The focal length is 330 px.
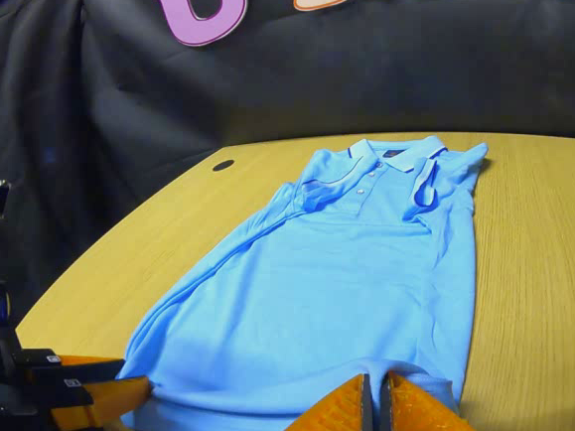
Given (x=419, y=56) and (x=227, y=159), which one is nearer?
(x=419, y=56)

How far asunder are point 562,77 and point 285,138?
60.7cm

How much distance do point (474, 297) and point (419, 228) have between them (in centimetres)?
11.9

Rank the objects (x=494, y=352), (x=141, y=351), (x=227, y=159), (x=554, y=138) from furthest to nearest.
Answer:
(x=227, y=159)
(x=554, y=138)
(x=141, y=351)
(x=494, y=352)

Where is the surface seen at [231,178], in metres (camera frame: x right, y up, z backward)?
(-0.117, 0.086, -0.646)

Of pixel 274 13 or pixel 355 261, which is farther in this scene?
pixel 274 13

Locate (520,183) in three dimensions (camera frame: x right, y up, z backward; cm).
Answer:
(30.6, 5.7, -34.0)

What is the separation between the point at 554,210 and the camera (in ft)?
0.904

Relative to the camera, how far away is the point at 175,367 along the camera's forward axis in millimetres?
272

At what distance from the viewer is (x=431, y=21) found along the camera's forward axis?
1.342 feet

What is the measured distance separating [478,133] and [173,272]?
1.923 feet

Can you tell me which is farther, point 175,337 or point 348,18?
point 348,18

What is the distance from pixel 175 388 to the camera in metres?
0.241

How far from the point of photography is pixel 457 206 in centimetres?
32.8

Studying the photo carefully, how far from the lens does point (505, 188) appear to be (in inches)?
13.47

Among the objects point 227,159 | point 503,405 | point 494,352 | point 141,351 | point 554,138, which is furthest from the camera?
point 227,159

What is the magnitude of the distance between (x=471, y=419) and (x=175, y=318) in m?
0.315

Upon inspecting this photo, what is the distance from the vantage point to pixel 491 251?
0.867 feet

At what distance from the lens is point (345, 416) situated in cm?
9.4

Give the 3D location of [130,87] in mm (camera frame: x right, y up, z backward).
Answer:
(-458, 393, -729)

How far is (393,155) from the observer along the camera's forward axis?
50.1 centimetres

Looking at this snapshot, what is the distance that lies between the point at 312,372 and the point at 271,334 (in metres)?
0.062

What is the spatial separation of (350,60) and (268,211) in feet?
1.193
